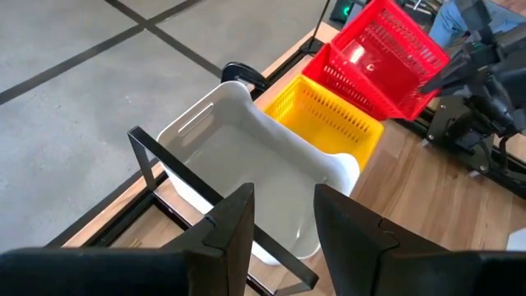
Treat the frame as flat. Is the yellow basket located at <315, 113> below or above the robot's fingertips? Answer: In the frame, the yellow basket located at <315, 113> is above the robot's fingertips.
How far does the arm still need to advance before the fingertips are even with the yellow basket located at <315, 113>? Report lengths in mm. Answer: I'd say 362 millimeters.
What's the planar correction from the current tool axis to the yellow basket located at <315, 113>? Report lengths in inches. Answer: You'd move 3.0 inches right and 1.7 inches down.
